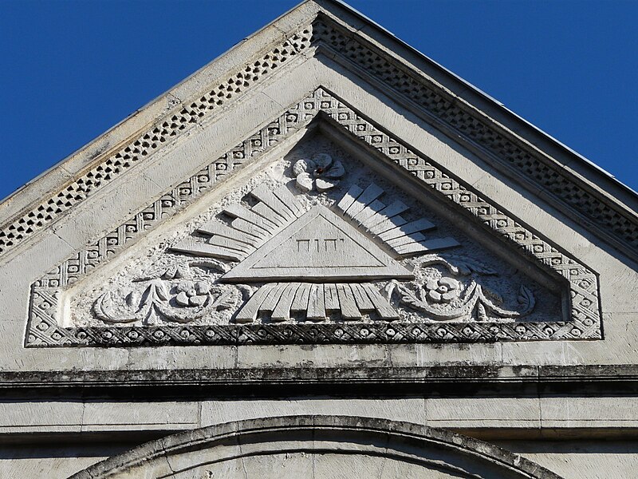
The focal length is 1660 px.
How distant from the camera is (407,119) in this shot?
13.5 metres

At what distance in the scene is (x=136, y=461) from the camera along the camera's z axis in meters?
11.3

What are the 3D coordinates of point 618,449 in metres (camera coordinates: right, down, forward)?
(2.09, 1.46, 11.57)

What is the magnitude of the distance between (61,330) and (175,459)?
5.09 feet

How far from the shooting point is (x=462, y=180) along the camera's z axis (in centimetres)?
1302

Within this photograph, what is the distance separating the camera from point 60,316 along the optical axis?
40.7ft

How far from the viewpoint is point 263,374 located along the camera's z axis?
11758 millimetres

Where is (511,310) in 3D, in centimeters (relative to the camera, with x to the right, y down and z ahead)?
(143, 53, 1231)

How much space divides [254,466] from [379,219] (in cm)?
251

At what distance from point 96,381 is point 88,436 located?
0.40m

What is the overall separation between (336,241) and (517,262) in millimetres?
1391

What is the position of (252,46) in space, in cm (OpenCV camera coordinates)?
(-56, -161, 1385)

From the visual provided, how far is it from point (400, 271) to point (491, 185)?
3.57 ft

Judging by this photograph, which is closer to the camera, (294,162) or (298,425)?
(298,425)

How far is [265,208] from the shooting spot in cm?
1304

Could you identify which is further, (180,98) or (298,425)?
(180,98)

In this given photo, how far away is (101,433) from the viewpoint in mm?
11664

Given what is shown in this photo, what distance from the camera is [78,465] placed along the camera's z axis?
38.2ft

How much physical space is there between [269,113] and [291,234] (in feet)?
4.11

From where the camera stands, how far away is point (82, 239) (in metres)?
12.8
